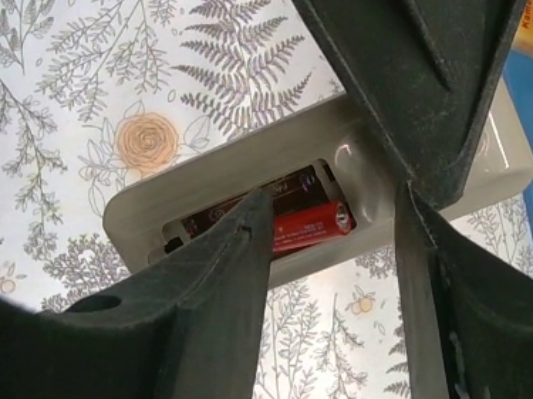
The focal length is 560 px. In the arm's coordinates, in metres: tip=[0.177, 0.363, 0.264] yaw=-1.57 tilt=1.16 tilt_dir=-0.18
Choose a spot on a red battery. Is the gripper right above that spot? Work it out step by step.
Red battery: at (324, 222)
Where the gripper would land: (317, 204)
Error right in the picture ≈ 0.002 m
Error up in the picture ≈ -0.005 m
Picture right, in the arm's axes = (cos(yaw), sin(yaw)) = (cos(-1.57), sin(-1.57)) = (0.001, -1.000)
Picture up, in the arm's axes = (-sin(yaw), cos(yaw)) = (1.000, 0.001)
Move = error right × picture right + error up × picture up = 0.002 × (0.001, -1.000) + (-0.005) × (1.000, 0.001) = (-0.005, -0.002) m
New position = tip + move = (0.177, 0.363) + (-0.005, -0.002) = (0.172, 0.361) m
Distance to move = √((-0.005)² + (-0.002)²) = 0.005 m
Lined up (within 0.02 m)? 0.005 < 0.02, so yes
